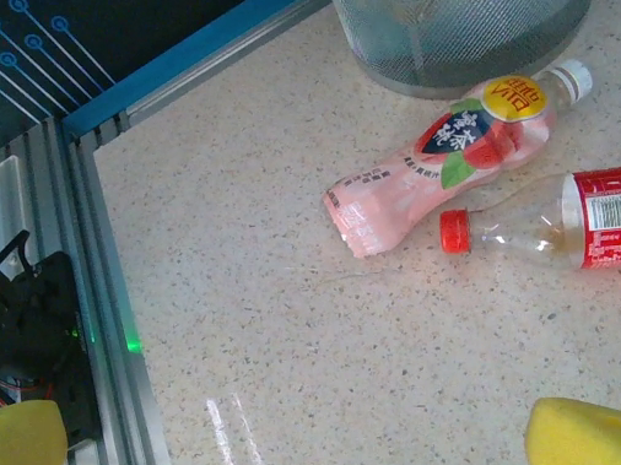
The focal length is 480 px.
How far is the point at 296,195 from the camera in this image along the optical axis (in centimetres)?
43.3

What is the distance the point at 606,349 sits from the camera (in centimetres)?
31.0

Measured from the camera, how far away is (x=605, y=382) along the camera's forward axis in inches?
11.89

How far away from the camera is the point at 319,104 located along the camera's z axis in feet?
1.544

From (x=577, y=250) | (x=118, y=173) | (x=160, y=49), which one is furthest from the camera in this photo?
(x=160, y=49)

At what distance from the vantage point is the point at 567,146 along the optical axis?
378mm

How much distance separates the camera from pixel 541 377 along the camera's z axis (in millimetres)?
313

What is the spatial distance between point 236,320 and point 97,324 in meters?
0.147

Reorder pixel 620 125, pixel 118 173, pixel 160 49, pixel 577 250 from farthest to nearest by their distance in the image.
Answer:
pixel 160 49, pixel 118 173, pixel 620 125, pixel 577 250

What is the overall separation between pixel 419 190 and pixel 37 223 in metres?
0.425

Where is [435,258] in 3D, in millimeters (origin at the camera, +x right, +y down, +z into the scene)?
(94, 20, 369)

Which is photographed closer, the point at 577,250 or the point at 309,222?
the point at 577,250

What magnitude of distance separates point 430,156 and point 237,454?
256 mm

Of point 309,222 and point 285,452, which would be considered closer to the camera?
point 285,452

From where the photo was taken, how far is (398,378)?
0.339 metres

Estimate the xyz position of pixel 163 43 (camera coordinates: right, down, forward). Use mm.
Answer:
(-184, -237, 597)

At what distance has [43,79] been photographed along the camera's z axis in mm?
565

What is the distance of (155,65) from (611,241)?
532 millimetres

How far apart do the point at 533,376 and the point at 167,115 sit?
17.19 inches

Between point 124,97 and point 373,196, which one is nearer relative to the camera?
point 373,196

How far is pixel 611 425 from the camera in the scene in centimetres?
7.9

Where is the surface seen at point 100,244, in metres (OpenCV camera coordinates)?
(-0.220, 0.013, 0.490)

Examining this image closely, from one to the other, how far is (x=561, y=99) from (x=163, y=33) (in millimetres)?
457
